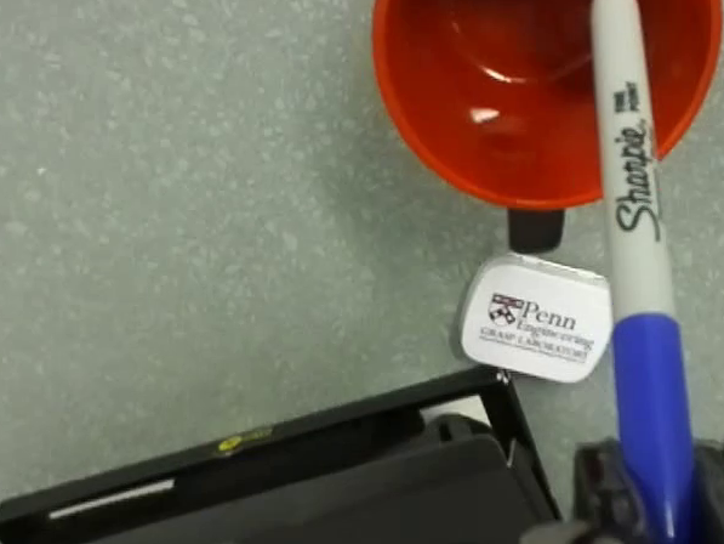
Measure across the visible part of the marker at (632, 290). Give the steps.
Actual span: about 1.2 cm
Edges: (611, 293), (671, 286)
Apparent span = sqrt((671 - 611)^2 + (293 - 286)^2) = 60 px
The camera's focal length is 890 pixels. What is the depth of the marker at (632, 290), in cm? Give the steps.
Distance from the camera = focal length * actual span / apparent span = 890 * 1.2 / 60 = 17.8 cm
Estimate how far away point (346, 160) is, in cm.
33.3
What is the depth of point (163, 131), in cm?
32.7
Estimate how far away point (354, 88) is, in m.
0.32
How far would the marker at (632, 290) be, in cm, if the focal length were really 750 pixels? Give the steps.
Distance from the camera = focal length * actual span / apparent span = 750 * 1.2 / 60 = 15.0 cm
